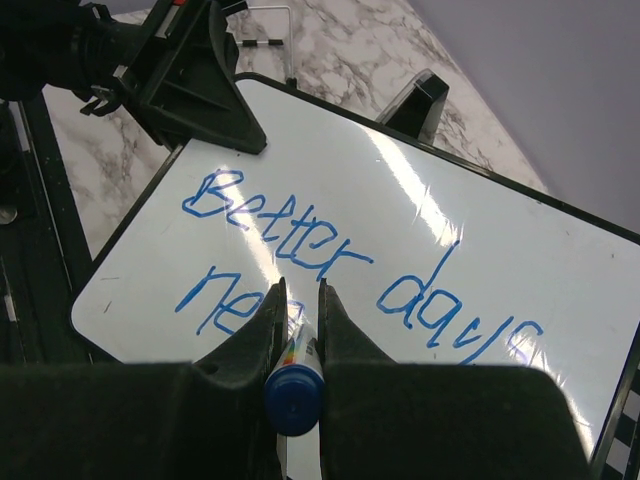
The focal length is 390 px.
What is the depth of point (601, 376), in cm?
19.7
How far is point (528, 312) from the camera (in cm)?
21.2
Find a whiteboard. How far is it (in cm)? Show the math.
Pixel: (454, 269)
Endpoints: (144, 202), (613, 395)
Size in the image = sqrt((613 - 144)^2 + (395 - 202)^2) = 507 px
Real size ≈ 27.8 cm
Depth = focal length * real size / size in the image = 390 * 27.8 / 507 = 21.4 cm
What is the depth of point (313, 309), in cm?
11.2
